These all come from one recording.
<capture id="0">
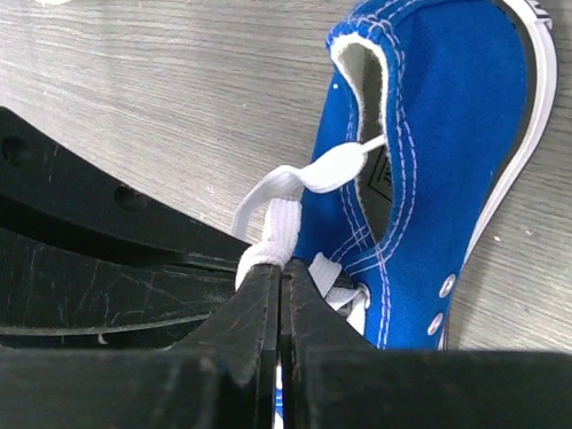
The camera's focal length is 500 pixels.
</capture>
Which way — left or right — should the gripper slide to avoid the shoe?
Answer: Left
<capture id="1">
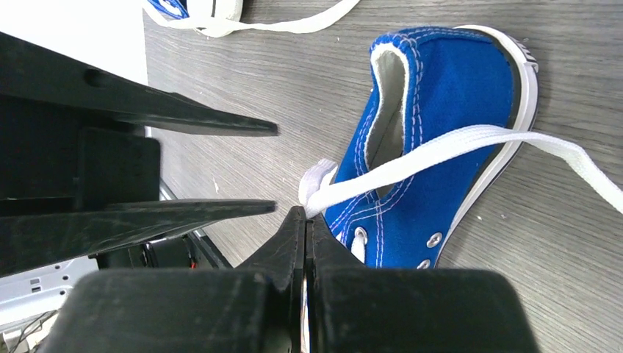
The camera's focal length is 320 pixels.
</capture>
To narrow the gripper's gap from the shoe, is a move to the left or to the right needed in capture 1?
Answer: Right
